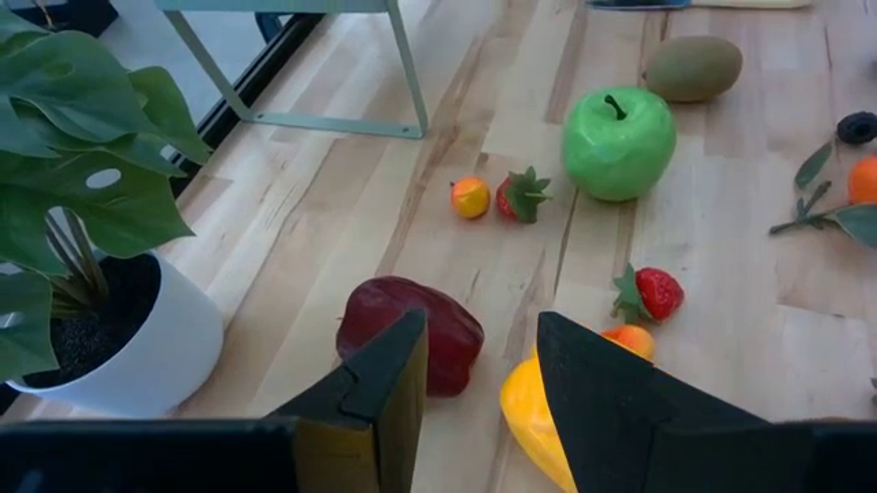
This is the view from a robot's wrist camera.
The white potted plant and the yellow pepper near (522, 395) differ in distance from the gripper's fingertips, and the farther object is the white potted plant.
best vertical move in the frame to get closer to the green apple: up
The side of the image the white potted plant must move toward to reach the green apple is the right.
